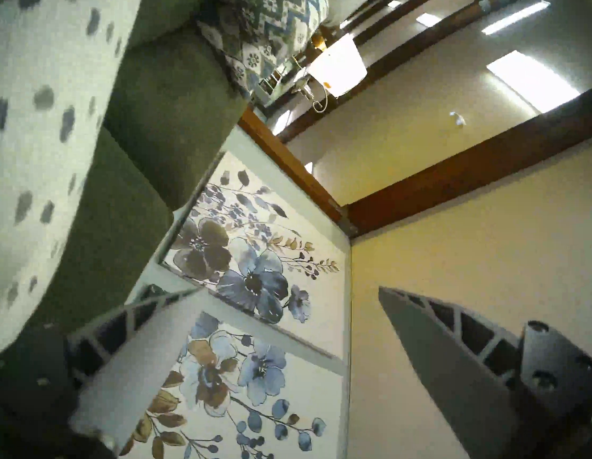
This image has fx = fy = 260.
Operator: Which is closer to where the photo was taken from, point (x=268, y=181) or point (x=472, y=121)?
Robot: point (x=268, y=181)
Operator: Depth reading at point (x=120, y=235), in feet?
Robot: 1.8
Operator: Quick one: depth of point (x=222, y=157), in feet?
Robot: 4.9
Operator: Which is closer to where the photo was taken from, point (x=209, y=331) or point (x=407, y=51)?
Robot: point (x=209, y=331)
